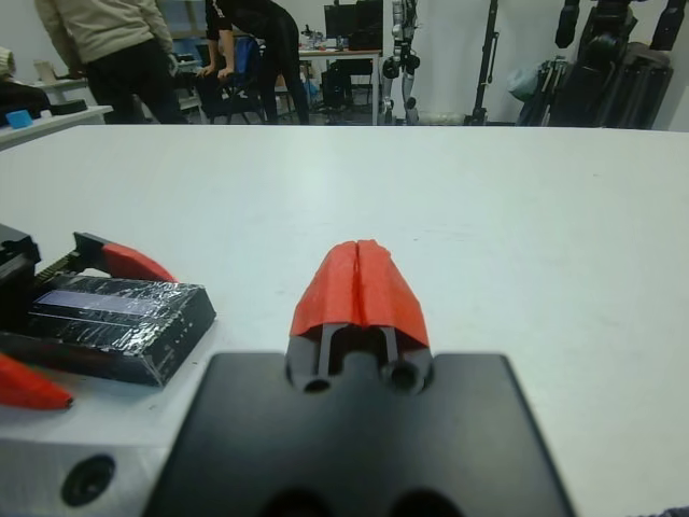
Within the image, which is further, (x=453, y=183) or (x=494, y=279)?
(x=453, y=183)

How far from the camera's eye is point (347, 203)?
0.356 meters

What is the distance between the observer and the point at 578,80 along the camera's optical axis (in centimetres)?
131.6

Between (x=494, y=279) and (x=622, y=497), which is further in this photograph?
(x=494, y=279)

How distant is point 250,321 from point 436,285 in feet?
0.415

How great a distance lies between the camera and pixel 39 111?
92.2 cm

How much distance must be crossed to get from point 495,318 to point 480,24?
88.69 inches

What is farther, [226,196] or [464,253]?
[226,196]

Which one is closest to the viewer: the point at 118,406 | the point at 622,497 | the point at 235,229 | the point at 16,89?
the point at 622,497

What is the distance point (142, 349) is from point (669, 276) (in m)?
0.338

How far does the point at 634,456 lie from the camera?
0.412ft

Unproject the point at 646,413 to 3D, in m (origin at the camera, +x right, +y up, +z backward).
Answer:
(0.130, -0.060, -0.141)

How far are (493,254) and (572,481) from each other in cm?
17.1

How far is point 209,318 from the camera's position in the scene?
0.644 feet

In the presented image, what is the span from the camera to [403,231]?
297 mm

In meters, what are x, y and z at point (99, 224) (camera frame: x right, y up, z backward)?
(-0.265, 0.057, -0.331)

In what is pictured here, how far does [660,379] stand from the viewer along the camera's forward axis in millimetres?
155

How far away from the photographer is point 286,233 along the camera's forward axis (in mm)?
301

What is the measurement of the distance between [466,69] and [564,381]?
2265 mm

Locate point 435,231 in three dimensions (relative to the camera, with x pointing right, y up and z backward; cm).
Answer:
(7.4, 4.4, -29.5)

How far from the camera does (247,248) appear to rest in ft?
0.921

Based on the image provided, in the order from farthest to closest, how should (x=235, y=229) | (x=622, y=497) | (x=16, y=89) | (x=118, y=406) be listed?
(x=16, y=89) > (x=235, y=229) > (x=118, y=406) > (x=622, y=497)

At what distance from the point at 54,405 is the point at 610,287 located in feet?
1.082
